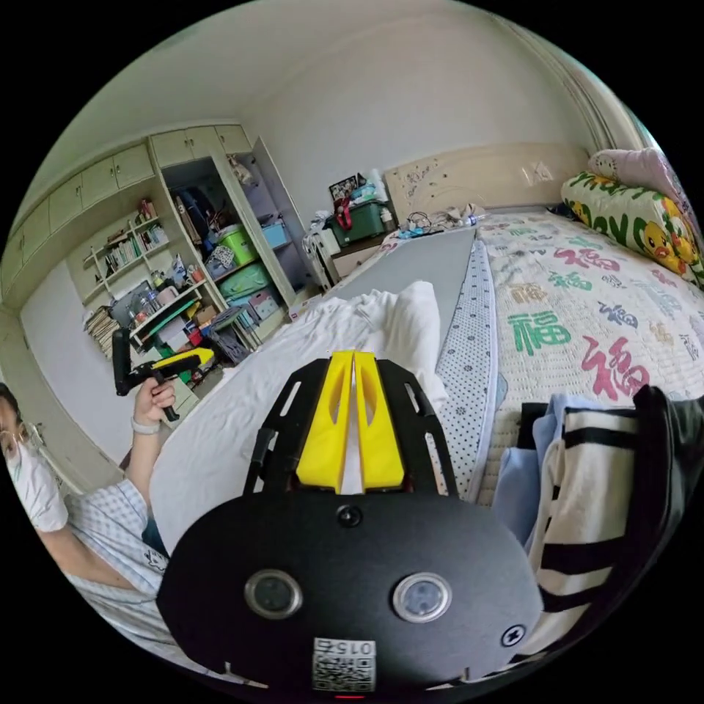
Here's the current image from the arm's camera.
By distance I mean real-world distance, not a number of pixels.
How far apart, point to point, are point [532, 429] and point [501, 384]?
About 8 centimeters
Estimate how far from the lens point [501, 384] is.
About 21 centimeters
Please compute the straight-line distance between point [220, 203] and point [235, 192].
About 46 centimeters
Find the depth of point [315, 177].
About 169 centimeters
